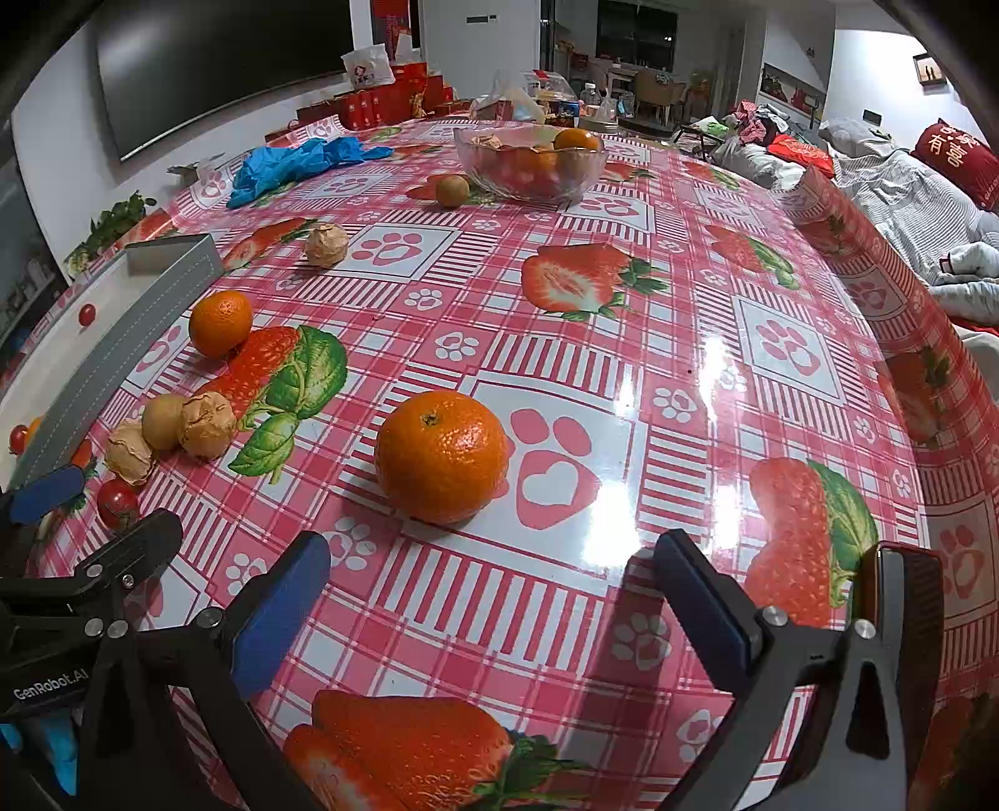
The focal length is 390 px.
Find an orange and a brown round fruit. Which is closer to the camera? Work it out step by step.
Orange: at (442, 446), depth ≈ 9.8 cm
Brown round fruit: at (452, 187), depth ≈ 24.0 cm
Compare the depths: 9.8 < 24.0
Answer: orange
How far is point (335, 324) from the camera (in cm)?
17.7
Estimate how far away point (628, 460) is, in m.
0.131
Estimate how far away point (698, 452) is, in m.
0.132
